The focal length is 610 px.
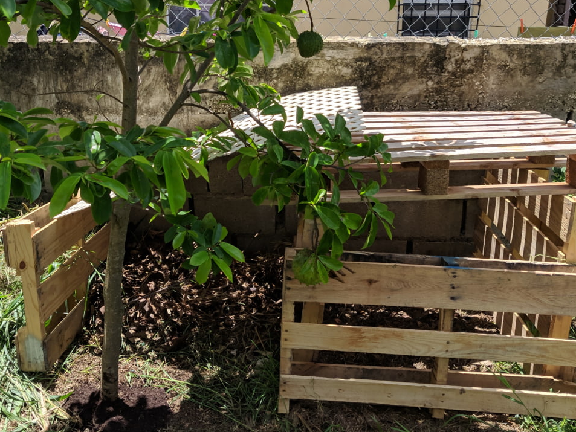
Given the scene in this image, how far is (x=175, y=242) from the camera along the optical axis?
1.88 metres

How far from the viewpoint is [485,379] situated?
2700 mm

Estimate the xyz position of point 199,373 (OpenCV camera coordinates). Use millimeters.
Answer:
(-414, 731, 2855)

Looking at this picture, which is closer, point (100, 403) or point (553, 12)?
point (100, 403)

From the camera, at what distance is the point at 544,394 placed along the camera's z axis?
256cm

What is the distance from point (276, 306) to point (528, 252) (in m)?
1.25

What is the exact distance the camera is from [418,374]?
2.70 metres

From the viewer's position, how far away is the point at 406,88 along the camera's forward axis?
139 inches

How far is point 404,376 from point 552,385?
613mm

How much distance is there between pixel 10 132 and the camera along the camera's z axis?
1712 mm

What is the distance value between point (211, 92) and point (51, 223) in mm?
933

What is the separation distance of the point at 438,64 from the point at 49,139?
2.27 m

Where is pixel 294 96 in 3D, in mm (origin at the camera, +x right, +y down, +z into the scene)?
(33, -694, 3504)

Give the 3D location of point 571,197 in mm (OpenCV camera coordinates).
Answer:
(1100, -74, 2462)

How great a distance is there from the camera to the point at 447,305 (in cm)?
244

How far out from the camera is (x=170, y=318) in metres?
3.07

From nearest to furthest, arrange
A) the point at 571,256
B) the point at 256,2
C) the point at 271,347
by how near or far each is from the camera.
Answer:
the point at 256,2
the point at 571,256
the point at 271,347

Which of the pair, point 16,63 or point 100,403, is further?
point 16,63

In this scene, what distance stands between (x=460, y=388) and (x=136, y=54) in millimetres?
1828

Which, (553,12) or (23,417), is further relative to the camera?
(553,12)

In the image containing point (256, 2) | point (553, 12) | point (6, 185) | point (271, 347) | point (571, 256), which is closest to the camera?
point (6, 185)

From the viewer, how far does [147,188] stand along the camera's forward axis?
1.66 metres

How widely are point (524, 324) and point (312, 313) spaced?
3.54ft
